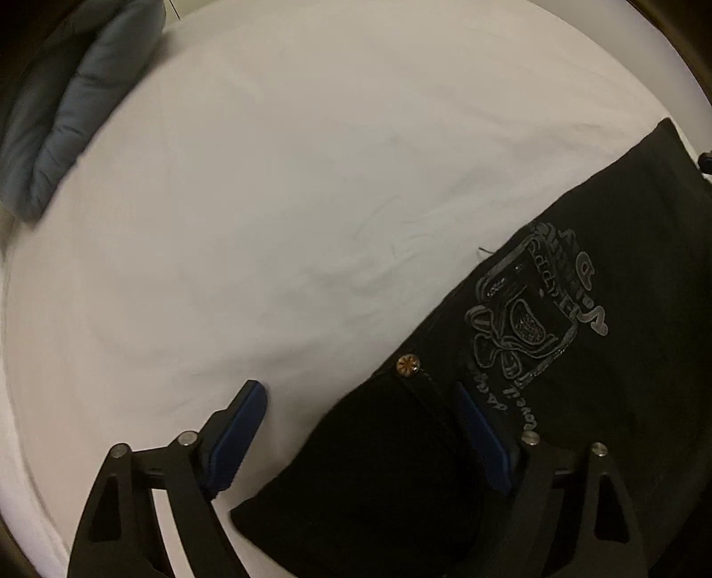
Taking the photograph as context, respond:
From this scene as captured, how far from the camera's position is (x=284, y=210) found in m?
0.15

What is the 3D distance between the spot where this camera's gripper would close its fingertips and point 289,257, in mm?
72

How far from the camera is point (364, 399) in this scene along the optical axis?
108mm

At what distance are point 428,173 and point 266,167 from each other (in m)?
0.10

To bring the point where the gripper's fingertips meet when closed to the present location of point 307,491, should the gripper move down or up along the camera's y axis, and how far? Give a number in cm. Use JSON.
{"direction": "down", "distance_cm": 4.2}

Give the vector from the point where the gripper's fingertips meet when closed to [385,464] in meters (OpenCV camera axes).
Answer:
(0.010, 0.028, -0.035)

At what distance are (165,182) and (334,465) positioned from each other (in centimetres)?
23.0

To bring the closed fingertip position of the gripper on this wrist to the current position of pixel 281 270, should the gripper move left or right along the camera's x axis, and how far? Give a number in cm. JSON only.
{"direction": "left", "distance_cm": 4.1}

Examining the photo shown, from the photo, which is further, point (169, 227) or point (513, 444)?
point (169, 227)

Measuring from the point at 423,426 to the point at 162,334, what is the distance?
156 millimetres

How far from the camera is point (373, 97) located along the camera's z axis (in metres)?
0.16

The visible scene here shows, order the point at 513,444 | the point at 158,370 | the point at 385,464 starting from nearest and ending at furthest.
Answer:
the point at 513,444 < the point at 385,464 < the point at 158,370

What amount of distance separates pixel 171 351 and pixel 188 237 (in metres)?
0.07

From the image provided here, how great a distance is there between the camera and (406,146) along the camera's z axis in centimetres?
14.9

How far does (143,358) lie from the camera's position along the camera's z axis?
13.4 cm

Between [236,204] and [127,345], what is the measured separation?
124mm

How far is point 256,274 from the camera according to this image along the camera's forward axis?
0.455 ft

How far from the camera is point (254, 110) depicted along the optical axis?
168mm

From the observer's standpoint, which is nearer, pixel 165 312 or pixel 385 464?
pixel 385 464

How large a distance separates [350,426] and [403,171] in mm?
138

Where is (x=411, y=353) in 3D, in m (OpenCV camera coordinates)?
(0.021, 0.019, 0.110)

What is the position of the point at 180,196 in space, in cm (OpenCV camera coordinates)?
(-13.2, -8.1, 15.6)

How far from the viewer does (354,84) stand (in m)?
0.17

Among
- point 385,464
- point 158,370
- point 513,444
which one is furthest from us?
point 158,370

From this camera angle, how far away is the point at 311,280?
135 mm

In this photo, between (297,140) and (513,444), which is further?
(297,140)

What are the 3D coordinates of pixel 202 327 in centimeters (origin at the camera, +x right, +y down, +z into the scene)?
(-8.9, 1.1, 13.5)
